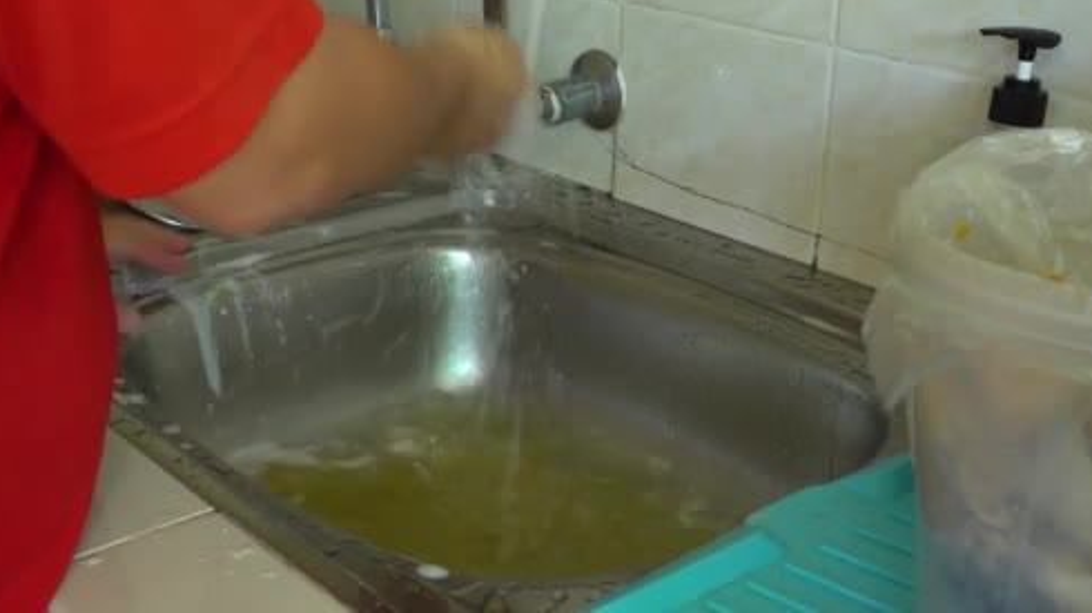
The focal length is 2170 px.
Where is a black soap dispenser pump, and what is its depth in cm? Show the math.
Pixel: (1024, 83)
Opposite edges: (1015, 128), (1030, 30)
Apparent size = sqrt((1030 - 1015)^2 + (128 - 30)^2) = 99 px
True size ≈ 6.5 cm
Depth = focal length * true size / apparent size = 2170 * 6.5 / 99 = 142.5 cm
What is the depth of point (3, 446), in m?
1.213
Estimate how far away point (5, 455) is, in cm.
121.6
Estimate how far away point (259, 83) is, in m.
1.065
